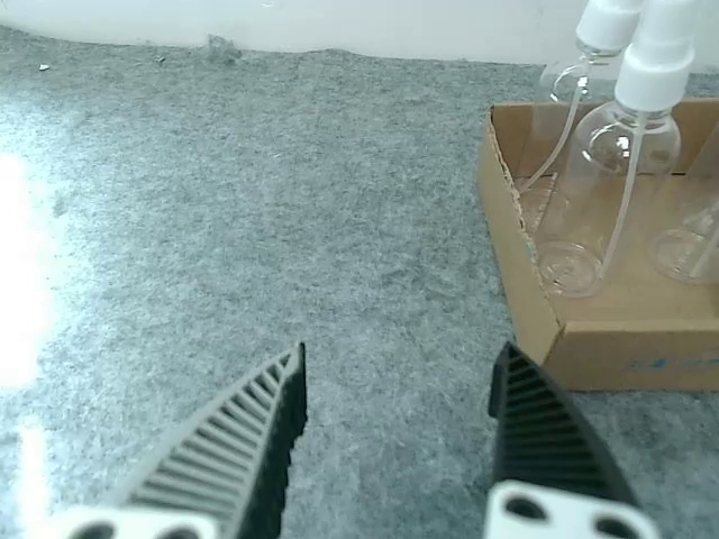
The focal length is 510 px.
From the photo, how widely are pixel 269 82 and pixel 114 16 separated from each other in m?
0.193

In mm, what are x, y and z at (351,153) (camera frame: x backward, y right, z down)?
(-373, -6, -89)

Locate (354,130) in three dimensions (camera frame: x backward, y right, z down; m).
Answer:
(-0.388, -0.004, -0.110)

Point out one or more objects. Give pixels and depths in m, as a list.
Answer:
- grey mat (225, 170): 0.362 m

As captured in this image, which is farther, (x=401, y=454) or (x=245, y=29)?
(x=245, y=29)

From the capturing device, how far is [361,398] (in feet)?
0.832

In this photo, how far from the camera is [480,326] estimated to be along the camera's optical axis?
0.281 metres

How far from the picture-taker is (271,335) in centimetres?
27.8

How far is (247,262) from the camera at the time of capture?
310 millimetres

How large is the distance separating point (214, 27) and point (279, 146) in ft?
0.629

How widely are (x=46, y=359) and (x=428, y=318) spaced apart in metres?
0.210

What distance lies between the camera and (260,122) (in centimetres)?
39.7

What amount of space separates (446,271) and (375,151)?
0.119m

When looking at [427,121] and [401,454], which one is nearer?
[401,454]

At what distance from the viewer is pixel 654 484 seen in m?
0.227

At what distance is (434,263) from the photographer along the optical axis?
0.309m

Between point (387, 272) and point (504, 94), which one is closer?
point (387, 272)

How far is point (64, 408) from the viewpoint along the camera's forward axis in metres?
0.259
